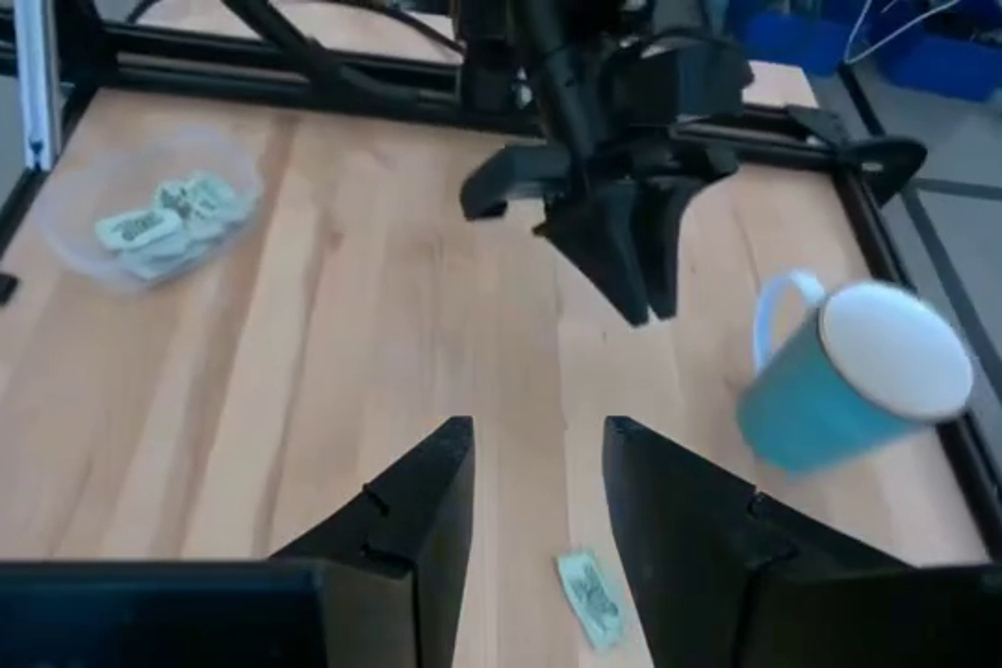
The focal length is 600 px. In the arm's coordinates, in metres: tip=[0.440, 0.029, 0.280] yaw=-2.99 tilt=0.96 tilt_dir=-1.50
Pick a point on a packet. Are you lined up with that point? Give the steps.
Packet: pixel (587, 598)
Going straight down, the gripper lands at: (442, 646)
Offset right in the image ~ 0.088 m
Offset up in the image ~ 0.027 m
Image right, in the arm's axes = (cos(yaw), sin(yaw)) = (cos(-2.99), sin(-2.99)) = (-0.989, -0.151)
Image up, in the arm's axes = (-sin(yaw), cos(yaw)) = (0.151, -0.989)
Move = offset right * image right + offset up * image up = 0.088 * (-0.989, -0.151) + 0.027 * (0.151, -0.989) = (-0.083, -0.040) m
Target = tip + move = (0.440, 0.029) + (-0.083, -0.040) = (0.357, -0.011) m
Distance to move = sqrt((-0.083)**2 + (-0.040)**2) = 0.092 m
Lined up (within 0.02 m)? 0.092 >= 0.02, so no
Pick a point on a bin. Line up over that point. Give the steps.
Bin: pixel (151, 212)
Going straight down, the gripper lands at: (442, 646)
Offset right in the image ~ -0.232 m
Offset up in the image ~ 0.283 m
Image right, in the arm's axes = (cos(yaw), sin(yaw)) = (cos(-2.99), sin(-2.99)) = (-0.989, -0.151)
Image up, in the arm's axes = (-sin(yaw), cos(yaw)) = (0.151, -0.989)
Move = offset right * image right + offset up * image up = -0.232 * (-0.989, -0.151) + 0.283 * (0.151, -0.989) = (0.272, -0.245) m
Target = tip + move = (0.440, 0.029) + (0.272, -0.245) = (0.712, -0.216) m
Distance to move = sqrt(0.272**2 + (-0.245)**2) = 0.366 m
Lined up to begin with (within 0.02 m)? 0.366 >= 0.02, so no
